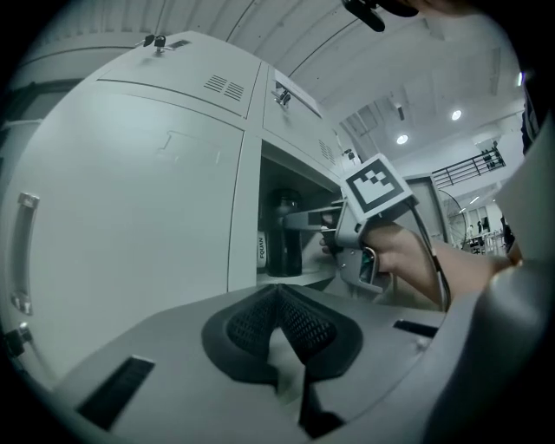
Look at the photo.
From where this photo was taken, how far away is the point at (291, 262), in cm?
Around 26.3 centimeters.

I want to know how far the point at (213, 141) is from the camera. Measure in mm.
It's 133 millimeters away.

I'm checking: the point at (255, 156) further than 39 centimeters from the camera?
no

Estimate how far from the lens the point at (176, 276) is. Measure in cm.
I'd estimate 8.6 centimeters.

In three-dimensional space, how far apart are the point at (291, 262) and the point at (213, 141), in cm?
Roughly 24.6 centimeters.

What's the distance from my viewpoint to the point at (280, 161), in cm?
It's about 22.7 centimeters away.

